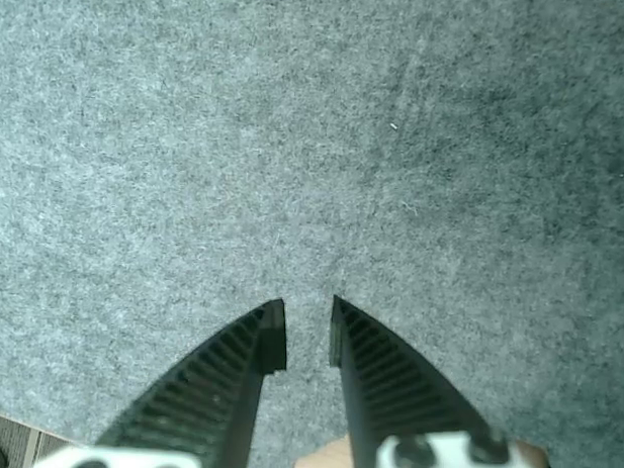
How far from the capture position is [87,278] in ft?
0.78

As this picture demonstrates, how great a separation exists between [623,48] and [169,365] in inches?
10.17

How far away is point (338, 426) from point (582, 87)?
197 millimetres

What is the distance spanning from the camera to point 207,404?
0.09 metres

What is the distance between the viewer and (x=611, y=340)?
216mm

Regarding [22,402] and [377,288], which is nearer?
[377,288]

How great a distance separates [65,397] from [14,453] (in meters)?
1.10

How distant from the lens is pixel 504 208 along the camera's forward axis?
208 mm

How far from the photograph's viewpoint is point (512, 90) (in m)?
0.20

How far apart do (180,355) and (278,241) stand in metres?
0.08

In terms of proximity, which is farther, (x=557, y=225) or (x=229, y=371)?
(x=557, y=225)

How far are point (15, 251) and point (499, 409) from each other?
10.12 inches

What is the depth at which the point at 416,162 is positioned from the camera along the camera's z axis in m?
0.21

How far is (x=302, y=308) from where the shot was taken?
0.746 feet

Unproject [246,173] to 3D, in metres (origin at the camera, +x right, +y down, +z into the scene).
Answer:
(-0.031, -0.029, 0.217)

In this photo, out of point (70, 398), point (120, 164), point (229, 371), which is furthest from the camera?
point (70, 398)

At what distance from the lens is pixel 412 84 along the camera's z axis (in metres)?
0.20

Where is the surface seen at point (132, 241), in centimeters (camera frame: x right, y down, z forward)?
(-9.0, 0.4, 23.0)

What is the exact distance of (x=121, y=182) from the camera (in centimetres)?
22.4

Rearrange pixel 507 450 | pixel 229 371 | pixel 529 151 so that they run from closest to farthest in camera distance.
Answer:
pixel 507 450, pixel 229 371, pixel 529 151

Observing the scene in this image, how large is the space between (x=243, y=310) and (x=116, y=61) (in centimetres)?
13.3

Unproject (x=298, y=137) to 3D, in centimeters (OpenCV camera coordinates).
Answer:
(-0.6, -4.4, 21.1)

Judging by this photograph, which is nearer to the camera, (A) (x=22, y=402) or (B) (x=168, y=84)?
(B) (x=168, y=84)
